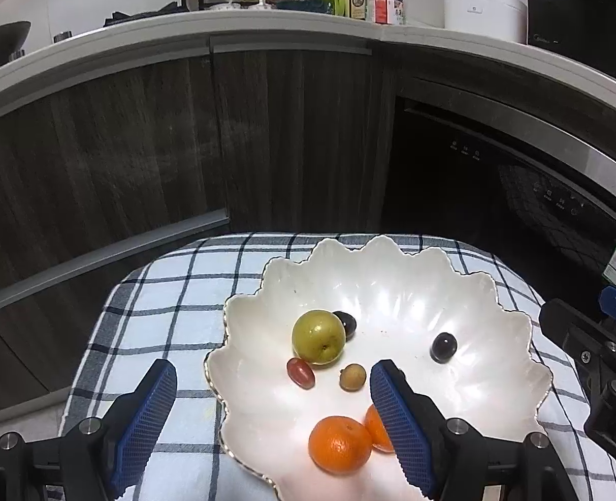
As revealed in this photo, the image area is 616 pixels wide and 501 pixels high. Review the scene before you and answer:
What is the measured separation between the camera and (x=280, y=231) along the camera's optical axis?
732 mm

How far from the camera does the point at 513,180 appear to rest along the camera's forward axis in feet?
1.549

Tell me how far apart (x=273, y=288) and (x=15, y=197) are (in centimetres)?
47.6

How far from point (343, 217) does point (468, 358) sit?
0.587 metres

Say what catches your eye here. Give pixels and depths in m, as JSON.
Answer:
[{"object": "red grape tomato", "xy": [302, 372], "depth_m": 0.254}, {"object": "small brown fruit", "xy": [351, 376], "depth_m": 0.247}, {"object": "checked cloth", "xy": [174, 312], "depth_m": 0.320}, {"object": "white scalloped plate", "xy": [496, 393], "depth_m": 0.229}, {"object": "green-yellow fruit", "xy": [319, 337], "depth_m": 0.254}, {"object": "black oven", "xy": [530, 190], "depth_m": 0.446}]

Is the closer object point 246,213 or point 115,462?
point 115,462

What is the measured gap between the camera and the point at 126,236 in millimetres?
519

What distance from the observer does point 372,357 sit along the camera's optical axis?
28.4cm

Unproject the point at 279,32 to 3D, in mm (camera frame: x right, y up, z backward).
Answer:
(-40, 401, -470)

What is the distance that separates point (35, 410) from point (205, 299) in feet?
2.555

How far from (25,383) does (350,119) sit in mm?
1032

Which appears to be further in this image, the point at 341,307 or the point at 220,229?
the point at 220,229

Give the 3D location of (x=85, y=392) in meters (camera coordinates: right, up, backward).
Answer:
(-0.211, -0.133, -0.219)

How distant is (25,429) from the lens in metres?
0.506

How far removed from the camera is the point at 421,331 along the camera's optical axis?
308 millimetres

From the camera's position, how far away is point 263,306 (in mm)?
278

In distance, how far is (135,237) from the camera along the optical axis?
53.2 centimetres

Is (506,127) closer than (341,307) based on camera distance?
No
